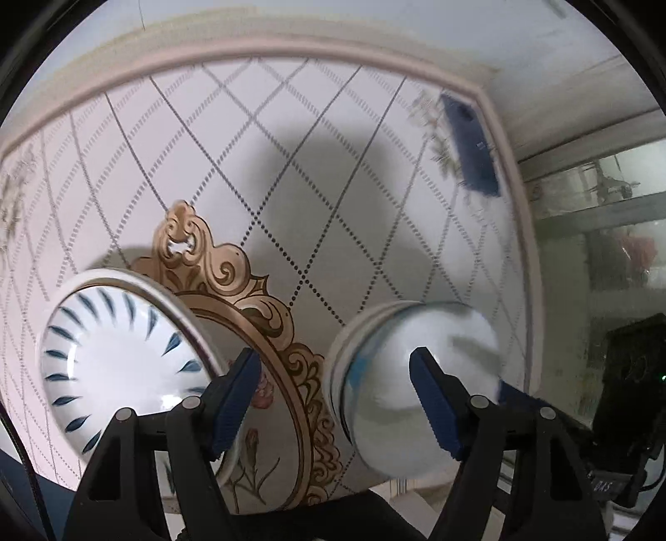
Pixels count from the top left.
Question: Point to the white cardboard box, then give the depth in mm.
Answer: I can't answer that: there isn't a white cardboard box in the photo.

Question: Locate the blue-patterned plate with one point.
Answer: (125, 353)

